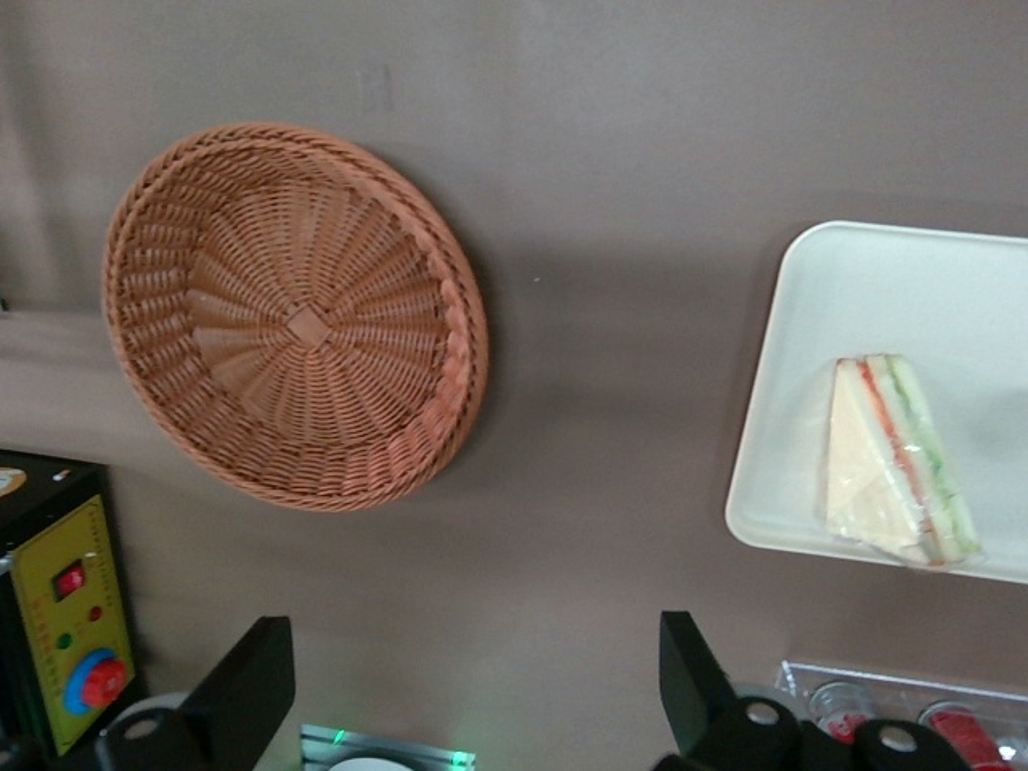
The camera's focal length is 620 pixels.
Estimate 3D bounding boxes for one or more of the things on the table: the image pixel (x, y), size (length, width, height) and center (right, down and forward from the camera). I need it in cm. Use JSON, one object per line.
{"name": "round wicker basket", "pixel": [293, 314], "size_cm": [28.6, 28.2, 6.0], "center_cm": [-16.2, -4.6, 48.4]}

